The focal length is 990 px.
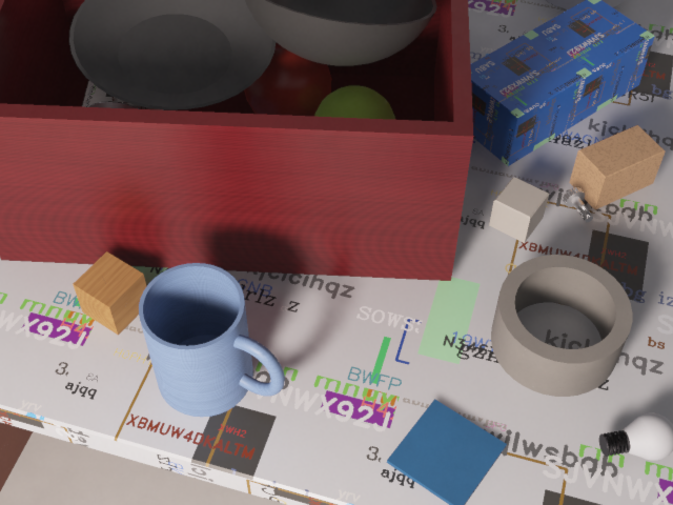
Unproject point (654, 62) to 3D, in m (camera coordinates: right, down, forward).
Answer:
(0.319, -0.190, 0.992)

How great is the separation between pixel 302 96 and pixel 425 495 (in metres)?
0.34

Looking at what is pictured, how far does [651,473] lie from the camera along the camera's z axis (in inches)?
28.25

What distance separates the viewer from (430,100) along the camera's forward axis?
95.4cm

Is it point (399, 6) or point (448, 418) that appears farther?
point (399, 6)

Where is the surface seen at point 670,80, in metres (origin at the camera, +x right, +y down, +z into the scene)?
(0.329, -0.170, 0.976)

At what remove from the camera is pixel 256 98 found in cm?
84.2

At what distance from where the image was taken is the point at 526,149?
0.91 meters

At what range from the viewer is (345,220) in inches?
30.32

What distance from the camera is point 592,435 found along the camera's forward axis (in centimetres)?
73.7

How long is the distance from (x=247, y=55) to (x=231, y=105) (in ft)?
0.44

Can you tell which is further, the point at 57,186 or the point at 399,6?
the point at 399,6

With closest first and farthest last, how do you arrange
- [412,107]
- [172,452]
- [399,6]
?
1. [172,452]
2. [399,6]
3. [412,107]

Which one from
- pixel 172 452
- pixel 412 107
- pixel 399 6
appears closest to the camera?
pixel 172 452

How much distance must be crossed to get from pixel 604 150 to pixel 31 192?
0.48m

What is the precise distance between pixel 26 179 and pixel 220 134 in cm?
16.4

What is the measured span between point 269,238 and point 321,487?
0.665 feet

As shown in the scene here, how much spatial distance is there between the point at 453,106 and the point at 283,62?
184 millimetres

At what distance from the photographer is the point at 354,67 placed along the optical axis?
0.97m

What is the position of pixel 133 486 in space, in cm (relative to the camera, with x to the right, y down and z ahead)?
(-30.6, 35.2, 148.8)

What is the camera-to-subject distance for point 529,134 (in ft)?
2.92

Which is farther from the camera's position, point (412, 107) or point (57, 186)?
point (412, 107)

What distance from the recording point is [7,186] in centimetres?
76.2
